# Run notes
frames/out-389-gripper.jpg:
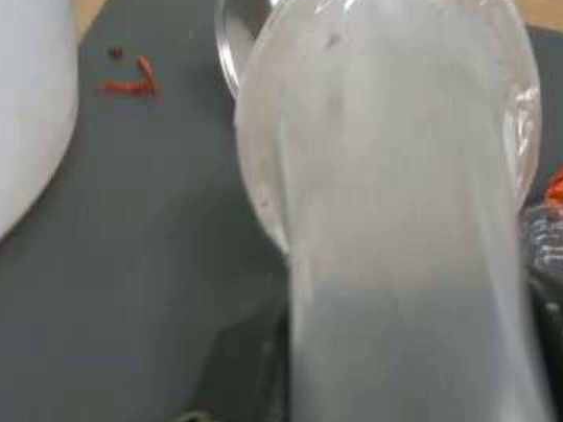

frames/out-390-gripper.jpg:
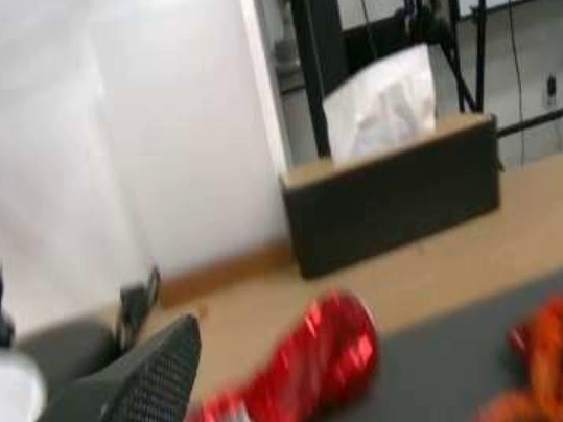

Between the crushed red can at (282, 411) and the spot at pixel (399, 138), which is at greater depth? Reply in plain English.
That's the spot at pixel (399, 138).

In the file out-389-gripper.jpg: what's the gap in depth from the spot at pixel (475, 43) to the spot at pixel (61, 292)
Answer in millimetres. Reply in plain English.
The gap is 55 mm.

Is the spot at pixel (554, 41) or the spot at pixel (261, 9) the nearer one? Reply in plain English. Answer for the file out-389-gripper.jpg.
The nearer one is the spot at pixel (261, 9).

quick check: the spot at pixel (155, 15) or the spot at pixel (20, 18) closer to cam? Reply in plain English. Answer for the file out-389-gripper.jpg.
The spot at pixel (20, 18), by the look of it.

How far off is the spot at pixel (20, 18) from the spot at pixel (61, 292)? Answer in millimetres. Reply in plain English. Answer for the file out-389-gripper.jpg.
Just about 62 mm.

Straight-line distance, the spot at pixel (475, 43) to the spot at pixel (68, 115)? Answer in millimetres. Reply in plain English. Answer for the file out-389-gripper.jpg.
roughly 151 mm

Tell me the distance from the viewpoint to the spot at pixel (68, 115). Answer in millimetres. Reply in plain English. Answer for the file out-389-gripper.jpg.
Its depth is about 204 mm.

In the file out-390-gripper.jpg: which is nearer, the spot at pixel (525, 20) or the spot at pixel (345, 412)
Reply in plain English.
Should be the spot at pixel (345, 412).

